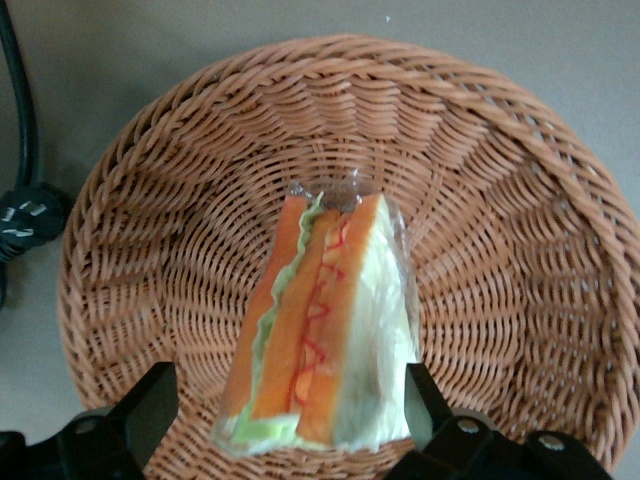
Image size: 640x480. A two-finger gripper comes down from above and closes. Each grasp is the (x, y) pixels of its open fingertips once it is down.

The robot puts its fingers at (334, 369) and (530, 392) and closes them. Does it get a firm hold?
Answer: No

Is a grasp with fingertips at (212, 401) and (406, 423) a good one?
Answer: Yes

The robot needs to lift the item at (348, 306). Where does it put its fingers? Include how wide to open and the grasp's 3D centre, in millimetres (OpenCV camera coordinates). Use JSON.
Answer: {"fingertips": [[186, 391], [432, 382]], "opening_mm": 89, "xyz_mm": [-7, 50, 137]}

